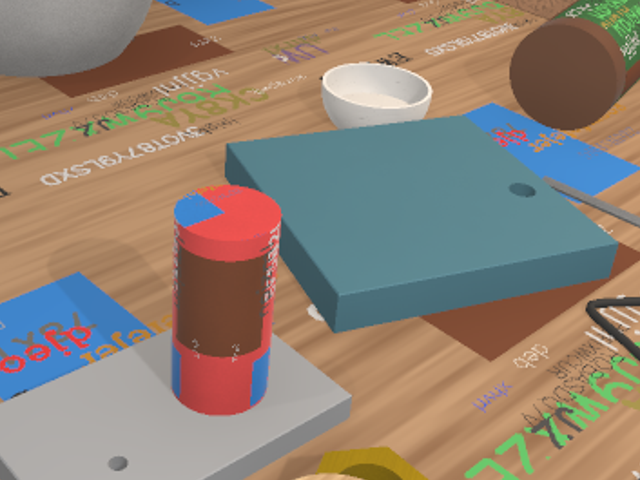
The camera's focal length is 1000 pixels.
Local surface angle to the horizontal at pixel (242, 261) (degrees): 90
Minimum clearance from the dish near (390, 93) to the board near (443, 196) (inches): 0.3
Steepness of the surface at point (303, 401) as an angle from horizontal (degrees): 0
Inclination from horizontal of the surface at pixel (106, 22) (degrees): 75
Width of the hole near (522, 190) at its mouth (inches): 0.5
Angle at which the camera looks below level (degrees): 33
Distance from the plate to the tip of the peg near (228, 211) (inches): 2.5
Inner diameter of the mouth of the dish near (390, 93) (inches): 2.0
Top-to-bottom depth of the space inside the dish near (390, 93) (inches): 0.6
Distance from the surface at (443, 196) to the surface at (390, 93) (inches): 5.0
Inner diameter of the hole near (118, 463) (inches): 0.2
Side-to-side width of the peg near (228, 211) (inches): 1.2
